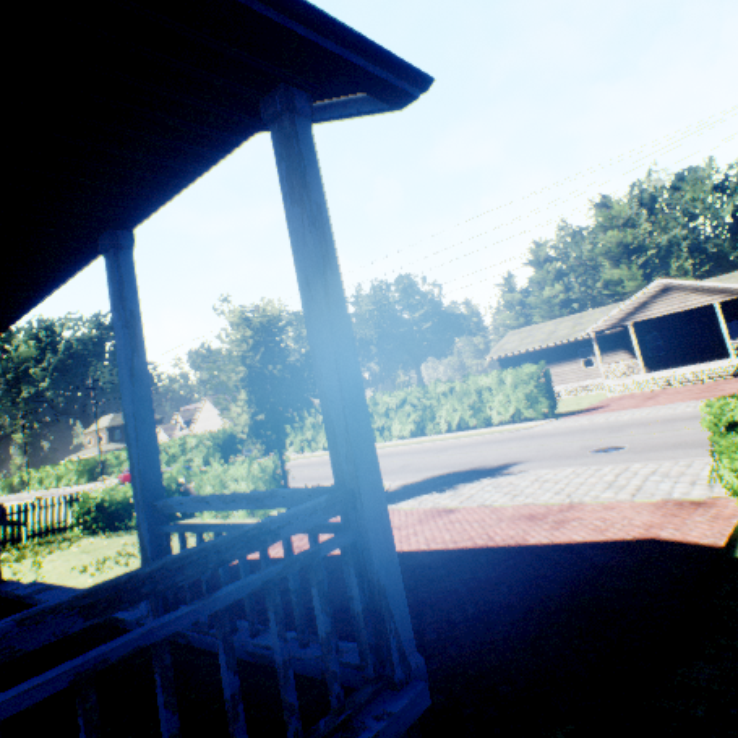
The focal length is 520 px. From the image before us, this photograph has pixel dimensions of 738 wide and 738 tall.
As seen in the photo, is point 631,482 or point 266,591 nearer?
point 266,591

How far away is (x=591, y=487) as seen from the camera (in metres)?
12.2

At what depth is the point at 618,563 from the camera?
22.5 ft

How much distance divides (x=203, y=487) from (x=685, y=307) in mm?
29222

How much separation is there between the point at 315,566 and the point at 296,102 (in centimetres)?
263

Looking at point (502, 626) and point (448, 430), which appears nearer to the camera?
point (502, 626)

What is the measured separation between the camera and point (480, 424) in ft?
101

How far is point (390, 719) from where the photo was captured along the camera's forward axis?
2602 millimetres

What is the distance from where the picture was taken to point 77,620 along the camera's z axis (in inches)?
74.2

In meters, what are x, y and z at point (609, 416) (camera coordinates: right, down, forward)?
(11.11, 2.12, 24.07)

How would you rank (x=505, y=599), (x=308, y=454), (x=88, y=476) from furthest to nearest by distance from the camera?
(x=88, y=476)
(x=308, y=454)
(x=505, y=599)

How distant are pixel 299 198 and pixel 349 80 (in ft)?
2.47

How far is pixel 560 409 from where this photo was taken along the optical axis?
3316 centimetres

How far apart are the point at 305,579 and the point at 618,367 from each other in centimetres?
3524

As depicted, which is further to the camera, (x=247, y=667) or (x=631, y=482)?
(x=631, y=482)

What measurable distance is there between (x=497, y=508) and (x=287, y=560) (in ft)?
34.5

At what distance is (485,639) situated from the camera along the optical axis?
17.2 ft

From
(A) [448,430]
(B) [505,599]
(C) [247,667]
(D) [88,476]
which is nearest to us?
(C) [247,667]

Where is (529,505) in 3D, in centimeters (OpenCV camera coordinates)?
(363, 303, 1204)

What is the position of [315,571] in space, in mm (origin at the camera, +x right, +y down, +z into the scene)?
(-257, 973, 2665)

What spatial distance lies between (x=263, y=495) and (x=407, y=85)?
9.23 ft

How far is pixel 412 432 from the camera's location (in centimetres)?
3447

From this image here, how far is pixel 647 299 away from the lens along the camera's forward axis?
32.5 meters
